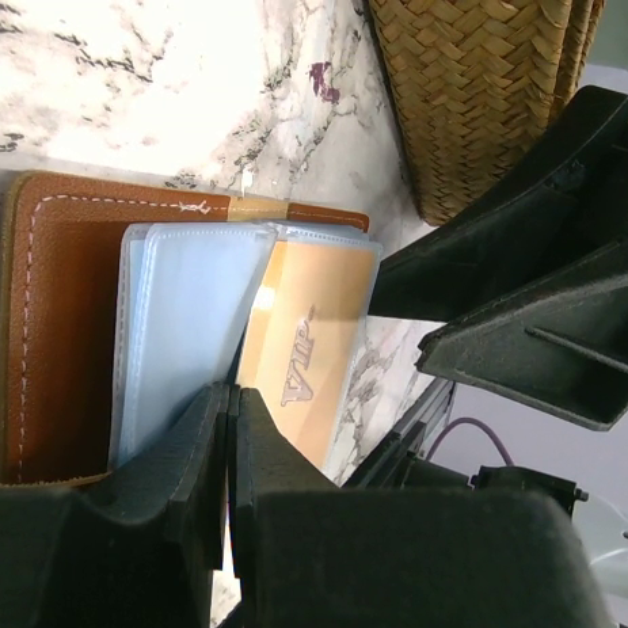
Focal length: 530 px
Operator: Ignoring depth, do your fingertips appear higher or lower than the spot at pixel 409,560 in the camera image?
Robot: In the camera image, the fingertips appear higher than the spot at pixel 409,560.
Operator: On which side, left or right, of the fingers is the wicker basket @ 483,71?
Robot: Looks like right.
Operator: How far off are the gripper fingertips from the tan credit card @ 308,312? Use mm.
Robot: About 37 mm straight-line.
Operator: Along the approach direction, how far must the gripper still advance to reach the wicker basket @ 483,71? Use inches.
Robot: That'd be 4 in.
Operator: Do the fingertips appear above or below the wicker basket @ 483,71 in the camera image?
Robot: In the camera image, the fingertips are below the wicker basket @ 483,71.
